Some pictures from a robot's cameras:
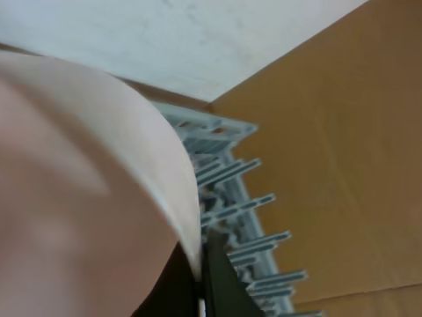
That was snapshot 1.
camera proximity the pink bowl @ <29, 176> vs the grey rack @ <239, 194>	pink bowl
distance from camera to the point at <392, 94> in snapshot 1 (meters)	0.439
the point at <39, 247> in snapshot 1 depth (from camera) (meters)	0.137
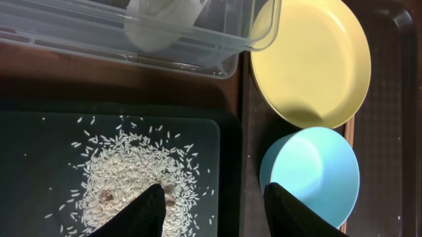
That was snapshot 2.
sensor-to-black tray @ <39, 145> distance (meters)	0.196
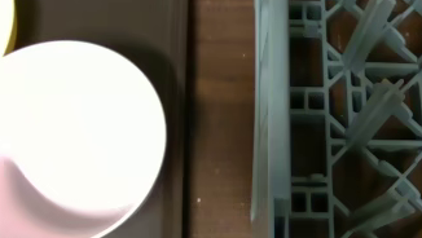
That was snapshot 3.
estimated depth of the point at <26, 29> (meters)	0.321
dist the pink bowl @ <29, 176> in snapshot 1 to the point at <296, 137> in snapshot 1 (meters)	0.438
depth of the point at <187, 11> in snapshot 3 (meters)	0.318
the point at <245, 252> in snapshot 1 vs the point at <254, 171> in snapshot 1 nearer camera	point at <245, 252> in snapshot 1
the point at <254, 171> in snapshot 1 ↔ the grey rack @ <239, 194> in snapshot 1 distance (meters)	0.105
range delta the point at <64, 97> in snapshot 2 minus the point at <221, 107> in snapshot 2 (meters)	-0.048
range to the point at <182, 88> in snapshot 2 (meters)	0.242
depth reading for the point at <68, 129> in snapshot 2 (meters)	0.204
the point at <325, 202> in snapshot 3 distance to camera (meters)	0.246
